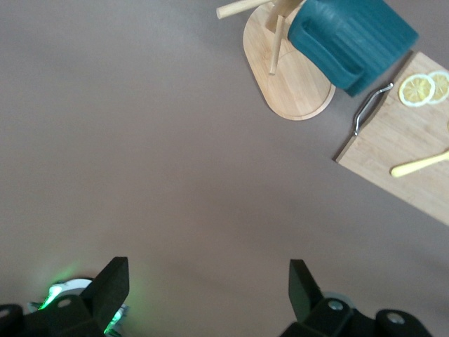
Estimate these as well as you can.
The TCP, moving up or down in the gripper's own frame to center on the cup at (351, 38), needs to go 6.9 in up.
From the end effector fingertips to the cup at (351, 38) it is 9.2 in.
